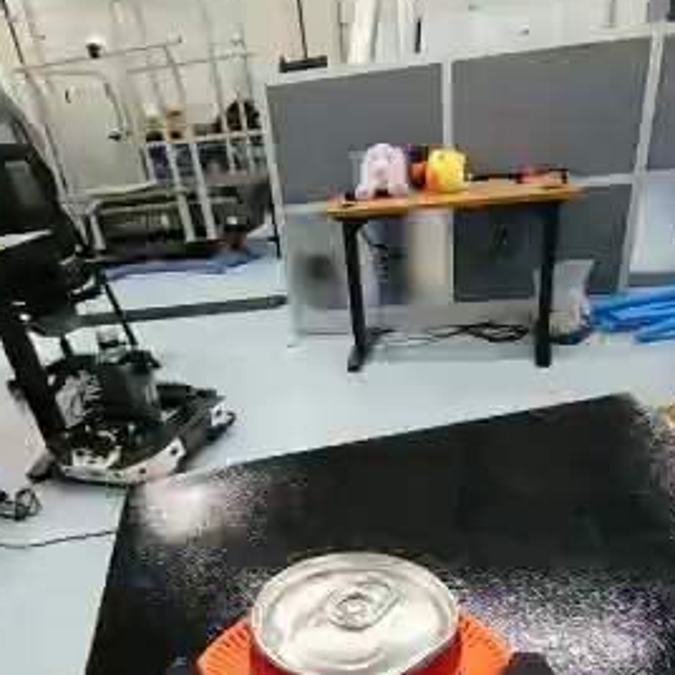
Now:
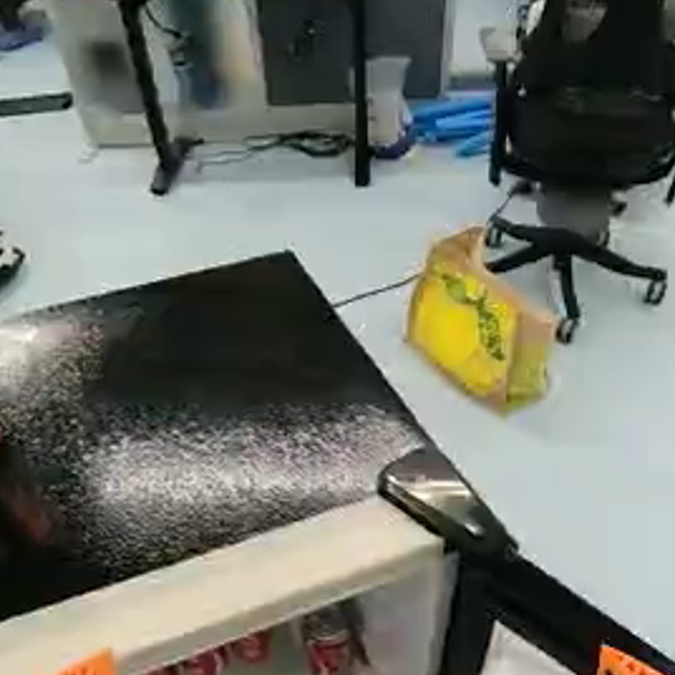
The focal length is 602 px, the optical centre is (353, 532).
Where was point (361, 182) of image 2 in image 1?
[542, 363]
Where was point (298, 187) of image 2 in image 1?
[480, 366]
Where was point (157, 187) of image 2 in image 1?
[352, 365]
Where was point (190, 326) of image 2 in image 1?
[551, 461]
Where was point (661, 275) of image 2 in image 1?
out of view
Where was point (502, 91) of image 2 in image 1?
out of view
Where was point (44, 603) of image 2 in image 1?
out of view
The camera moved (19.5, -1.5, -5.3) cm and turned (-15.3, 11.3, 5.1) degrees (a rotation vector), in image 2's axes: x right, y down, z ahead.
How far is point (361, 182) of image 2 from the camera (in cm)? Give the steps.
Match in image 1: (542, 363)
Lens distortion: small
With the camera's turn undone = (542, 363) rotated by (15.3, -11.3, -5.1) degrees = (408, 169)
Parallax in x = 408 - 361 = 47 px
Pixels from centre = 408 - 353 = 55 px
Depth = (focal length * move right - pixels from centre * move ahead) / parallax = (602 * 19.5 - 55 * (-5.3)) / 47 = (11739 - (-291.5)) / 47 = 12030.5 / 47 = 256.0 cm
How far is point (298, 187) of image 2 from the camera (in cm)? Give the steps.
Match in image 1: (480, 366)
Lens distortion: small
With the camera's turn undone = (480, 366) rotated by (15.3, -11.3, -5.1) degrees = (342, 173)
Parallax in x = 342 - 298 = 44 px
Pixels from centre = 342 - 353 = -11 px
Depth = (focal length * move right - pixels from centre * move ahead) / parallax = (602 * 19.5 - (-11) * (-5.3)) / 44 = (11739 - 58.3) / 44 = 11680.7 / 44 = 265.5 cm
